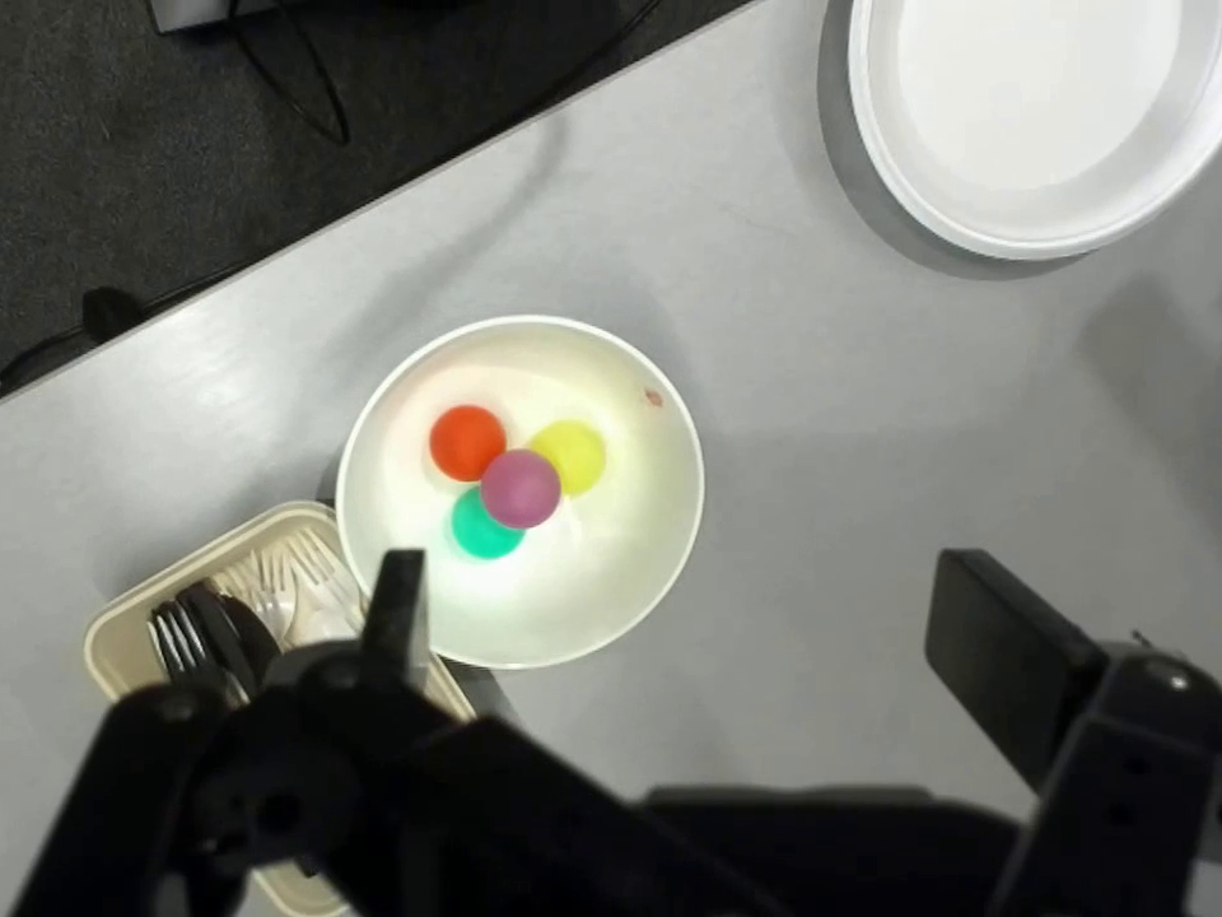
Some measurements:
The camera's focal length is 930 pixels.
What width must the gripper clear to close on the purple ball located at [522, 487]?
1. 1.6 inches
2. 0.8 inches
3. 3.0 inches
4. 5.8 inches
1
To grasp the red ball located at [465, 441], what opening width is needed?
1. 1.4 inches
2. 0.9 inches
1
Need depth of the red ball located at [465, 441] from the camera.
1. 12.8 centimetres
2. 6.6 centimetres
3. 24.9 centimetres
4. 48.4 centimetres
4
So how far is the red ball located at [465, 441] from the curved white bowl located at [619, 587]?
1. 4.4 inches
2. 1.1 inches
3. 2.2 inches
1
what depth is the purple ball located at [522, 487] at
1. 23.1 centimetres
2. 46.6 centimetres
2
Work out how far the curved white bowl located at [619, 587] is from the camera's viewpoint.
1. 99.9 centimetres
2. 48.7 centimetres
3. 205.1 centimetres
2
